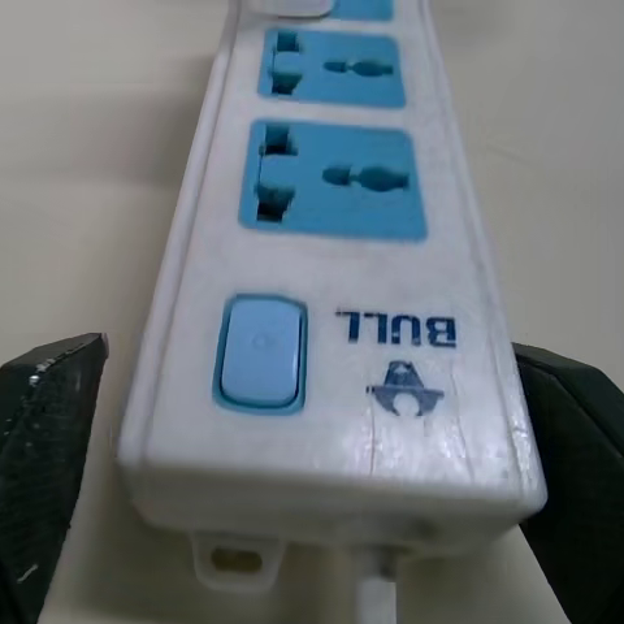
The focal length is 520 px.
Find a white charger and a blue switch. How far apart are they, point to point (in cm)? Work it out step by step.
White charger: pixel (328, 395), depth ≈ 7.2 cm
Blue switch: pixel (260, 367), depth ≈ 7.4 cm
Offset across the image ≈ 1.0 cm
Depth offset = 7.4 − 7.2 = 0.2 cm
Distance = √(offset across the image² + depth offset²) = √(1.0² + 0.2²) = 1.0 cm
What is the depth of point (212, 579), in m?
0.085
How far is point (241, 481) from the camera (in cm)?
6.8
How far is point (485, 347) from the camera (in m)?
0.078
